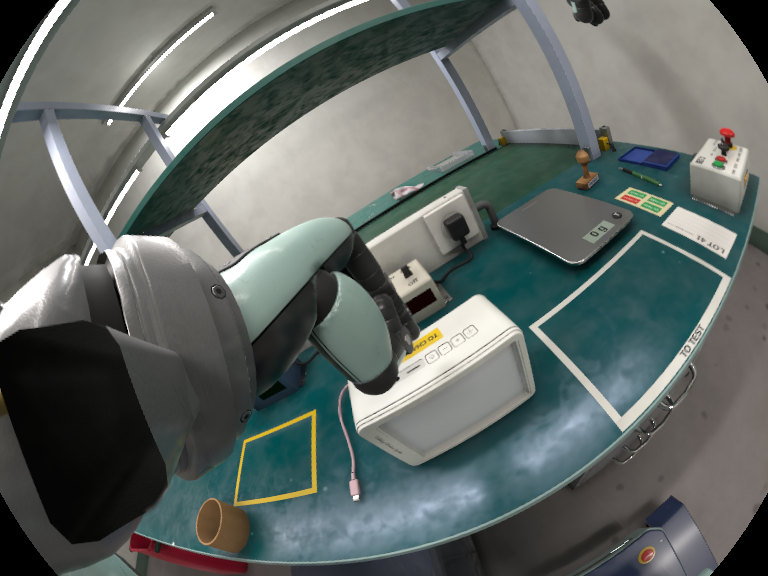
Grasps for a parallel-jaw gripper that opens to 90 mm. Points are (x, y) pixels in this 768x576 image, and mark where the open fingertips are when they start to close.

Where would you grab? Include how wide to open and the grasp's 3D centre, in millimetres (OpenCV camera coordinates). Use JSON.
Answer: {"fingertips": [[231, 555], [239, 504]], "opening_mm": 87, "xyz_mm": [-209, 340, 213]}

